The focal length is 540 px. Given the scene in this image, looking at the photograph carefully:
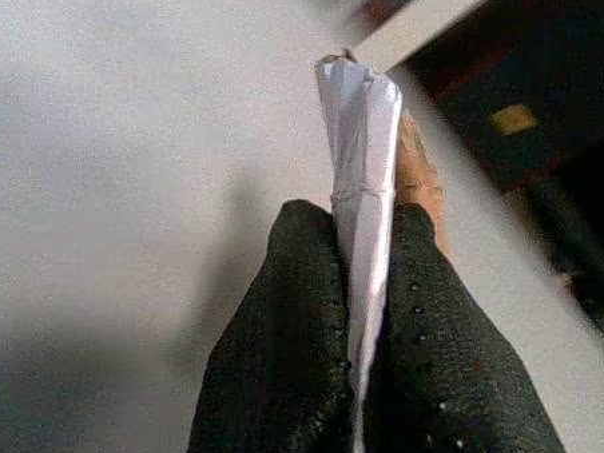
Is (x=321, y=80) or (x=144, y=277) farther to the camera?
(x=144, y=277)

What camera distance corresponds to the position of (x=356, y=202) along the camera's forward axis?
7.3 cm

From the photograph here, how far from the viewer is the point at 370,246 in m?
0.069

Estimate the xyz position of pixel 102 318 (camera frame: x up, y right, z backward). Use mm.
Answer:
(-21, -45, -124)

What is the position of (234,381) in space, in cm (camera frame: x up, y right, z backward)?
(-1.7, -0.8, -6.2)

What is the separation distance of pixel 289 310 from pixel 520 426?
0.027m

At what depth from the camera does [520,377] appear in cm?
6.2

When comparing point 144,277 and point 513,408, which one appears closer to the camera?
point 513,408

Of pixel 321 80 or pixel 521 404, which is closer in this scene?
pixel 521 404

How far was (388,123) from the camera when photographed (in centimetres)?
7.9

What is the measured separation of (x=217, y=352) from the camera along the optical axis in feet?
0.217

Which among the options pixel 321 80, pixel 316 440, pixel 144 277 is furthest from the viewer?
pixel 144 277

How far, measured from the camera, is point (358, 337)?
6.7cm

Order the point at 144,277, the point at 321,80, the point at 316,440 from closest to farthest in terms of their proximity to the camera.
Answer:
the point at 316,440 → the point at 321,80 → the point at 144,277

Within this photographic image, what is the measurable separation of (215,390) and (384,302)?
0.074ft

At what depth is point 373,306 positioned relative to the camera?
0.068 meters

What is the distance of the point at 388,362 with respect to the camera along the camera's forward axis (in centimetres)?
6.4

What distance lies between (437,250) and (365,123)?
21 millimetres

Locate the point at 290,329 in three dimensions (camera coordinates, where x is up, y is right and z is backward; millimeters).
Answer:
(-12, -1, -63)

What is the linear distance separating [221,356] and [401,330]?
0.84 inches

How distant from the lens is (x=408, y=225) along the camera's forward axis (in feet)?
0.260
